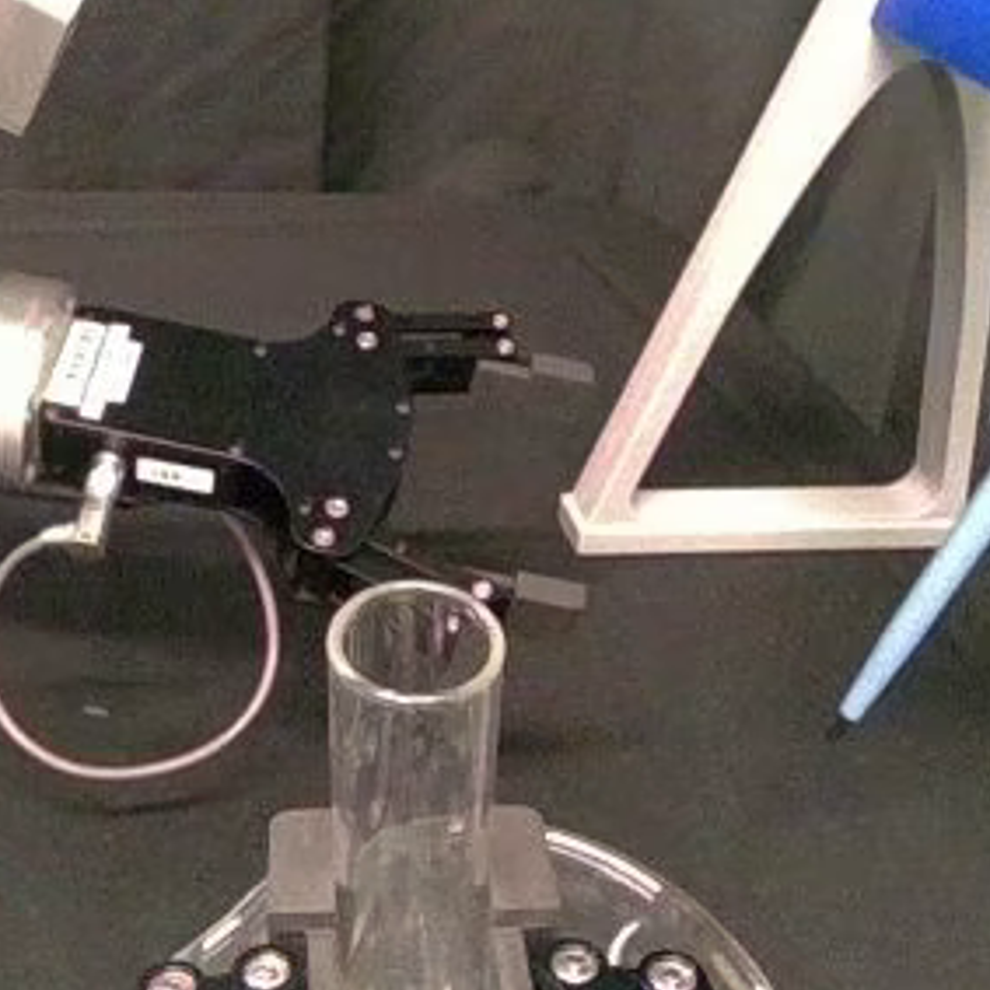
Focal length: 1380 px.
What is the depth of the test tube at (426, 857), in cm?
14.1
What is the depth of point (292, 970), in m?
0.138
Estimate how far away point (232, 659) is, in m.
0.453
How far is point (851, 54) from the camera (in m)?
0.433
